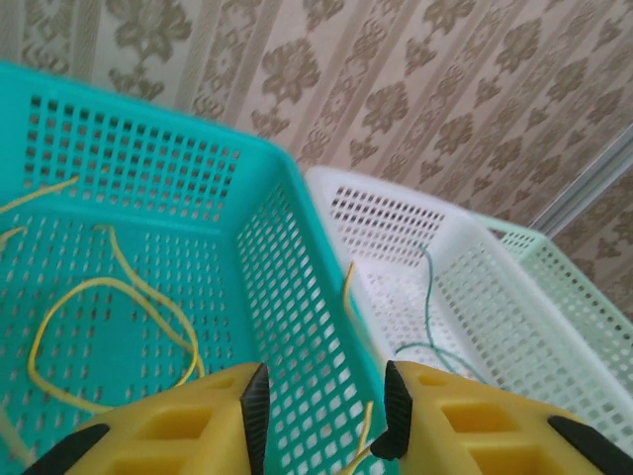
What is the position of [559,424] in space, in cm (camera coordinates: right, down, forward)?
(3.9, 3.0, 6.2)

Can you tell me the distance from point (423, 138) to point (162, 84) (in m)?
0.35

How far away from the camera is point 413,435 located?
71mm

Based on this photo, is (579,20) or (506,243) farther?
(506,243)

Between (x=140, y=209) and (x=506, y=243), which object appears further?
(x=506, y=243)

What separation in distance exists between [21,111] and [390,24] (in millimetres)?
352

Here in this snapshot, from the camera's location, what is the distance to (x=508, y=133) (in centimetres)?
61.2

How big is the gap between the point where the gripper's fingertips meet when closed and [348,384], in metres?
0.14

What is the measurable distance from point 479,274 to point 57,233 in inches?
17.15

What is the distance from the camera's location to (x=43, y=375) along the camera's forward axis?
23.1 cm

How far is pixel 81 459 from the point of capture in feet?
0.18

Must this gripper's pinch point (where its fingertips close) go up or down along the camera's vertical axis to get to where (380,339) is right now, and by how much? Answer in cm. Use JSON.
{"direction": "down", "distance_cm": 2.9}

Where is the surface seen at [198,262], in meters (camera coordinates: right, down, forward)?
(-0.113, 0.023, 0.358)

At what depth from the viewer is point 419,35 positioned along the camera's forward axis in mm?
434

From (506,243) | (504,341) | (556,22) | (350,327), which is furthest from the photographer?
(506,243)

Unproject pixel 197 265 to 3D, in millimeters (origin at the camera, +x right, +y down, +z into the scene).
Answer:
(-113, 25, 356)

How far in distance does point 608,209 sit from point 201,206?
0.81 meters

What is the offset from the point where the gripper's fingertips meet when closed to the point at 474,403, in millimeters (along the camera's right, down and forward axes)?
(27, -4, -23)

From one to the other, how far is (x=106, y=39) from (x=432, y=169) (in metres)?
0.46

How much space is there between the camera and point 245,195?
38.5 centimetres

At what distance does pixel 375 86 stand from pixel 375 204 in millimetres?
145

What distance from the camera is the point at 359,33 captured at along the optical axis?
407mm

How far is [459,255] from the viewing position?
0.49m

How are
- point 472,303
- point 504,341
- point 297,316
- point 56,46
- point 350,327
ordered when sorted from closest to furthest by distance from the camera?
1. point 350,327
2. point 297,316
3. point 56,46
4. point 504,341
5. point 472,303

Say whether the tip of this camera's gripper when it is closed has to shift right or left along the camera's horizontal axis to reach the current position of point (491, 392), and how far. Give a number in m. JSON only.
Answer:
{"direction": "right", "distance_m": 0.031}

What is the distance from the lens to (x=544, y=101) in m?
0.59

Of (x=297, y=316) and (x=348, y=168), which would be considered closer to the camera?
(x=297, y=316)
